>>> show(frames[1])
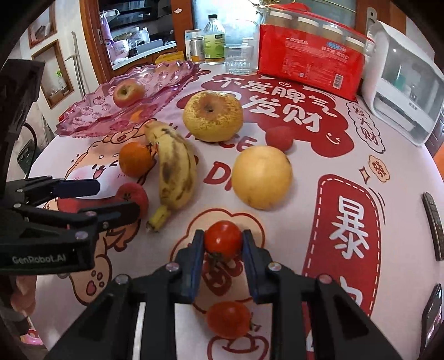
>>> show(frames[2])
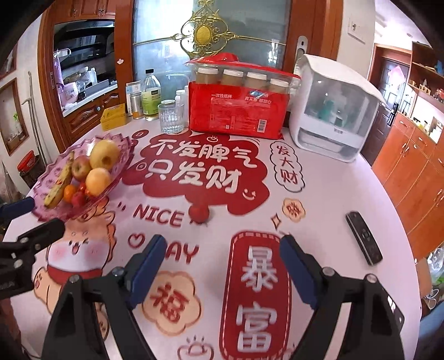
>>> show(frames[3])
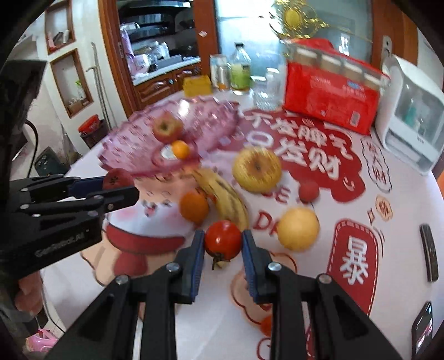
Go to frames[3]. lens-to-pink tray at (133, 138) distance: 33 cm.
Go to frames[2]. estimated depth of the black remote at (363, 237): 24 cm.
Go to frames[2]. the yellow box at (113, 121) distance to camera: 49 cm.
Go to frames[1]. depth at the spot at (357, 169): 18 cm.
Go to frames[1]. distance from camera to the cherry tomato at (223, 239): 10 cm.
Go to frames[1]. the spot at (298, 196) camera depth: 16 cm.
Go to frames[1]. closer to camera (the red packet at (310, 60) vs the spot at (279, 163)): The spot at (279, 163).
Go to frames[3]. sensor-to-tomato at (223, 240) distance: 10 cm.
